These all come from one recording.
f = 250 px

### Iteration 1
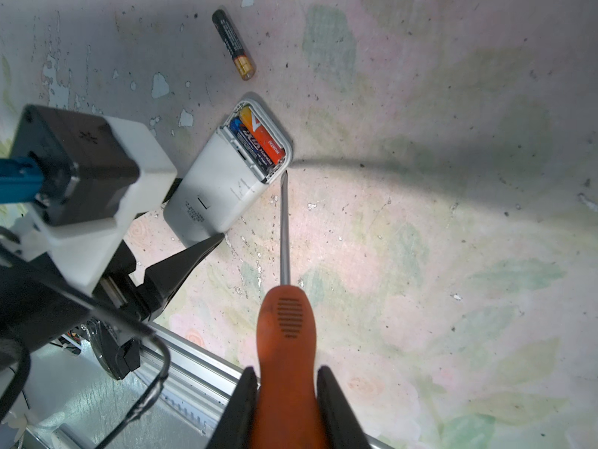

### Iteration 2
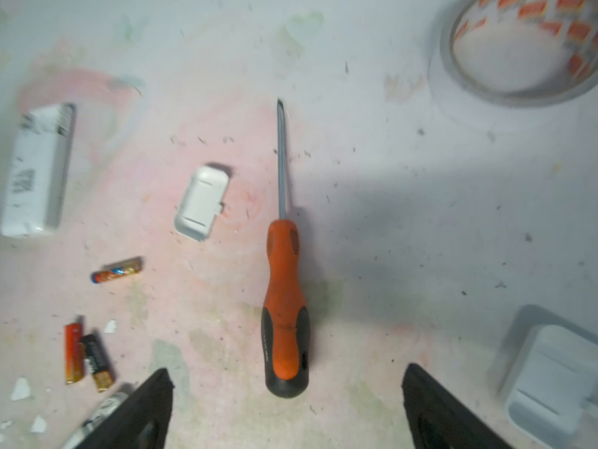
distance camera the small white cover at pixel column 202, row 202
0.206 m
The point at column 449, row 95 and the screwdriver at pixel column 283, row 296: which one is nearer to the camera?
the screwdriver at pixel column 283, row 296
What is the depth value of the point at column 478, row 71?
0.193 m
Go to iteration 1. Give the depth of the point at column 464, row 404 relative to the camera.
0.191 m
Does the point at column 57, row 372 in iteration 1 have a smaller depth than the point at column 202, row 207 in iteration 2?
no
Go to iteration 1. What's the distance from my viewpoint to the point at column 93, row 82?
0.240 m
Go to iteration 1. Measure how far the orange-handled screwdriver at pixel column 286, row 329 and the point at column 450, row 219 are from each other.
0.133 m
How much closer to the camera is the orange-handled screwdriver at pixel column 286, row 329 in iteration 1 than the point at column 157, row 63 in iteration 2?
0.172 m
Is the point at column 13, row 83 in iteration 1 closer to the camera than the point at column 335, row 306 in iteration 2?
no
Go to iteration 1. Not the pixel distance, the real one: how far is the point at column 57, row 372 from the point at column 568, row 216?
0.739 m
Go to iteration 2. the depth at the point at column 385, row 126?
0.196 m
